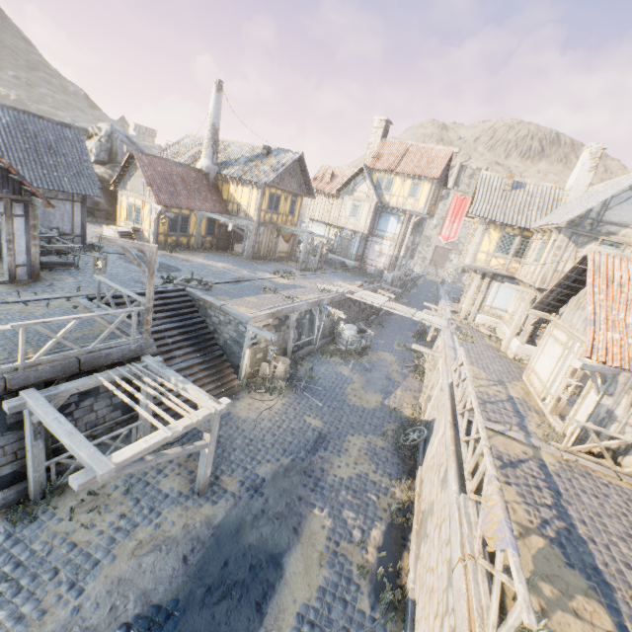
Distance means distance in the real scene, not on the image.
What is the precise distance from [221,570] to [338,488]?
4.22 metres

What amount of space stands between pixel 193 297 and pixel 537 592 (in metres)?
14.9

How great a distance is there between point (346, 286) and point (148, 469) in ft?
56.3

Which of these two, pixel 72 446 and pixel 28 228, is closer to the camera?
pixel 72 446

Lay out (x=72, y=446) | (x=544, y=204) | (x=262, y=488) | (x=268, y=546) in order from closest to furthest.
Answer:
(x=72, y=446)
(x=268, y=546)
(x=262, y=488)
(x=544, y=204)

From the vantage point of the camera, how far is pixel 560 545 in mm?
6277

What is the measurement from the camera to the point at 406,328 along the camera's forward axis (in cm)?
2953

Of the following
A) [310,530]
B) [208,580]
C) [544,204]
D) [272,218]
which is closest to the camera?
[208,580]

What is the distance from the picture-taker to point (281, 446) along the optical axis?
11578 millimetres

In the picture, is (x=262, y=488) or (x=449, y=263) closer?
(x=262, y=488)

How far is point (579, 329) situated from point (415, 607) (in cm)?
1037

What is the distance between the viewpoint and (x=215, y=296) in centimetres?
1535

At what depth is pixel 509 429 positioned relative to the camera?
32.4 ft

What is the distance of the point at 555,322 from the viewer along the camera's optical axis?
13.2 m

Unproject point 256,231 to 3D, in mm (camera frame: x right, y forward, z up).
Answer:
(-4744, 25094, 6705)

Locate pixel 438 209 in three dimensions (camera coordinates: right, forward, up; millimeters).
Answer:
(23246, 59750, 20072)

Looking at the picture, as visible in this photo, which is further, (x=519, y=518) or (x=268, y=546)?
(x=268, y=546)

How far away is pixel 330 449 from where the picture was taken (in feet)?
39.5

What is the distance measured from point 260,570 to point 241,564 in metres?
0.47

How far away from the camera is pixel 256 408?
13312 mm

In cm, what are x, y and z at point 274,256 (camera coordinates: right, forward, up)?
(-369, 2777, 525)

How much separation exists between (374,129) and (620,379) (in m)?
30.5

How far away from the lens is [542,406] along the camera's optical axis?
12109 millimetres
